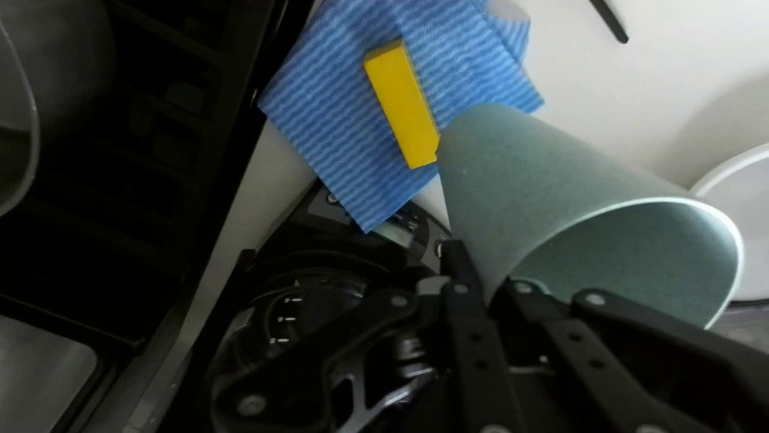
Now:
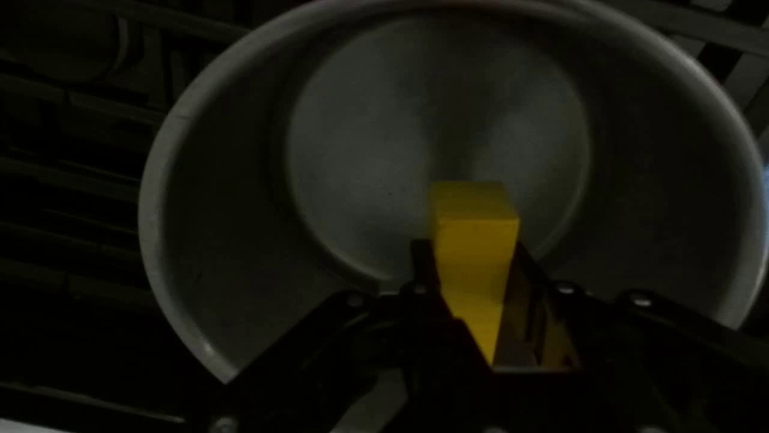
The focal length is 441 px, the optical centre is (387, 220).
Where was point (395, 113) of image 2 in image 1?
out of view
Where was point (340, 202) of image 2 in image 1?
out of view
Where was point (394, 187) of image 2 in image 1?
out of view
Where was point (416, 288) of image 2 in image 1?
on the gripper
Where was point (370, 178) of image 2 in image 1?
out of view
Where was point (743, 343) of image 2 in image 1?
on the gripper
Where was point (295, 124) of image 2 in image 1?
out of view
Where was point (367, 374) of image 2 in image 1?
on the gripper
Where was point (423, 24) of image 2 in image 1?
out of view
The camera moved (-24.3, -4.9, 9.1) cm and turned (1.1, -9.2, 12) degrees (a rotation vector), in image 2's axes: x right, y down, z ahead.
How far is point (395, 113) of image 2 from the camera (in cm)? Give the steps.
In image 1: out of view, so can't triangulate
Estimated depth ≈ 20.8 cm
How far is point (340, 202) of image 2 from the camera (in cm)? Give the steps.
In image 1: out of view, so can't triangulate
Estimated depth ≈ 23.5 cm
